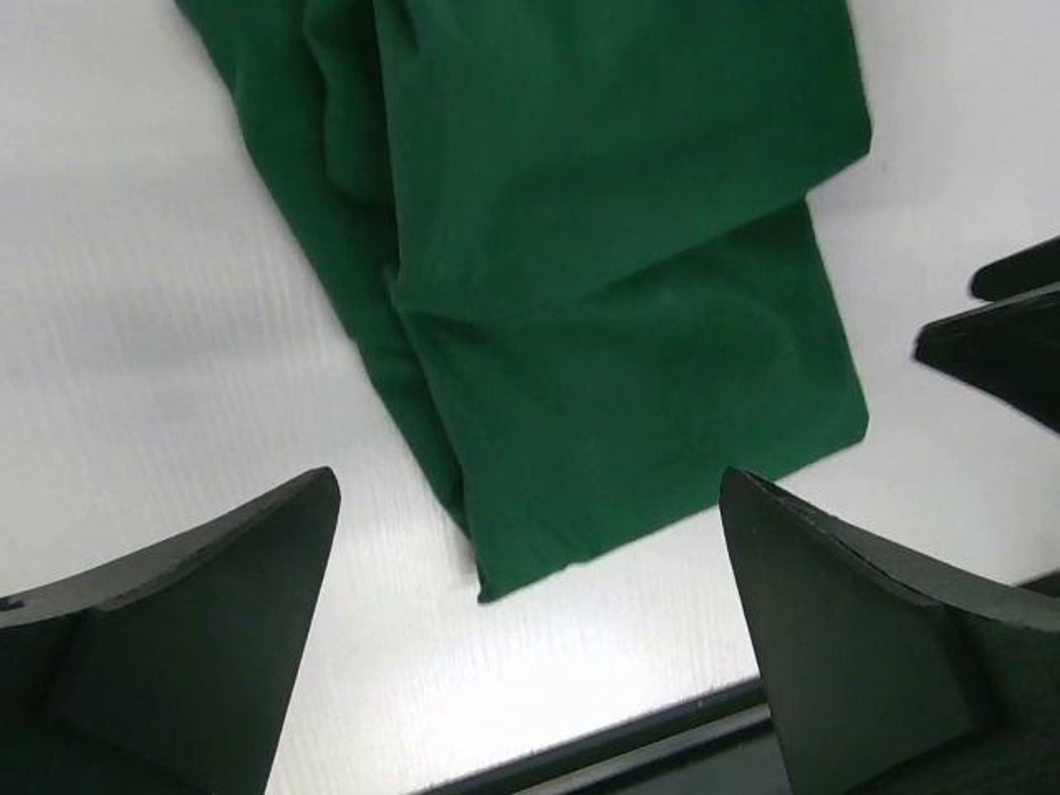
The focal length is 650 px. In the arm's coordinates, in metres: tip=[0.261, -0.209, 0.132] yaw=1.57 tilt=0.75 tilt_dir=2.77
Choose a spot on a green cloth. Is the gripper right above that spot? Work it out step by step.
Green cloth: pixel (542, 197)
Where the gripper would land: (441, 400)
Error right in the picture ≈ 0.034 m
Error up in the picture ≈ 0.073 m
Picture right, in the arm's axes = (cos(yaw), sin(yaw)) = (cos(1.57), sin(1.57)) = (0.001, 1.000)
Picture up, in the arm's axes = (-sin(yaw), cos(yaw)) = (-1.000, 0.001)
Move = error right × picture right + error up × picture up = 0.034 × (0.001, 1.000) + 0.073 × (-1.000, 0.001) = (-0.073, 0.034) m
Goal = tip + move = (0.261, -0.209) + (-0.073, 0.034) = (0.188, -0.175) m
Length of the move = √((-0.073)² + 0.034²) = 0.081 m
Lined up (within 0.02 m)? 0.081 ≥ 0.02, so no
